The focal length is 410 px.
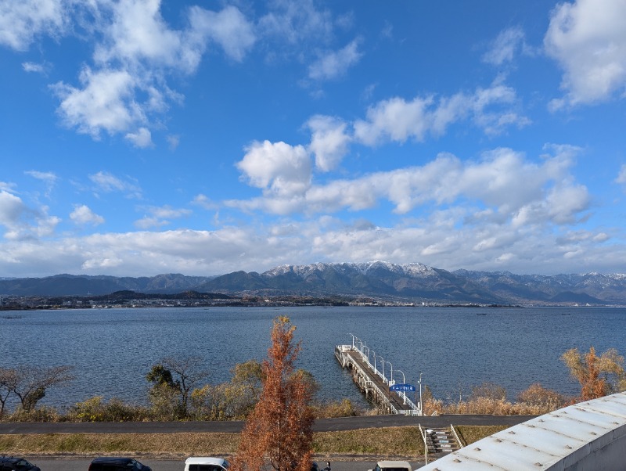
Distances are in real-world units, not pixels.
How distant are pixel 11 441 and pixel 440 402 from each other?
1179 inches

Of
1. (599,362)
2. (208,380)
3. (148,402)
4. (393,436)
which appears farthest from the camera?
(208,380)

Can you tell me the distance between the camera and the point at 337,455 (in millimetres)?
21438

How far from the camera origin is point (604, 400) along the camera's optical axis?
416 inches

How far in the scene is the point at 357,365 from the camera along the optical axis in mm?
67938

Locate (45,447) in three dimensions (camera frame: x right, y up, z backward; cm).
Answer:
(-1446, -1149, -2234)

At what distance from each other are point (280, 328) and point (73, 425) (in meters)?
20.7

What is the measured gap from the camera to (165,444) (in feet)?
74.5

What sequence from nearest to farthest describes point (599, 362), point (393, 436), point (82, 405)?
1. point (393, 436)
2. point (82, 405)
3. point (599, 362)

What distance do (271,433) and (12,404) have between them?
43049 mm

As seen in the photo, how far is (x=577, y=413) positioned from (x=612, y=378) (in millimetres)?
57274

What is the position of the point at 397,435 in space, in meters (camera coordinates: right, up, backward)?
(4.80, -11.29, -23.33)

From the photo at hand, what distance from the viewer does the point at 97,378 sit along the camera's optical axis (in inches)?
2250

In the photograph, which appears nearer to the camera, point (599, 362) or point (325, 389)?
point (599, 362)

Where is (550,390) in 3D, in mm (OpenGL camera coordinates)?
(29671, -19308, -51594)

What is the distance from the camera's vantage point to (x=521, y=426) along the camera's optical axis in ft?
27.1

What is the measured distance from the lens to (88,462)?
21.0m

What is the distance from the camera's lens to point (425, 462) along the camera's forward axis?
20422 millimetres

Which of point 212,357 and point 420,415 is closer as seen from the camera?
point 420,415

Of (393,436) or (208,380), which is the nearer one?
(393,436)

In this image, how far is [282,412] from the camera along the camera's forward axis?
12359 millimetres

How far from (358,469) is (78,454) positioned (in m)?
14.7

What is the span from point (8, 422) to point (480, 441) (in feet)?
99.3
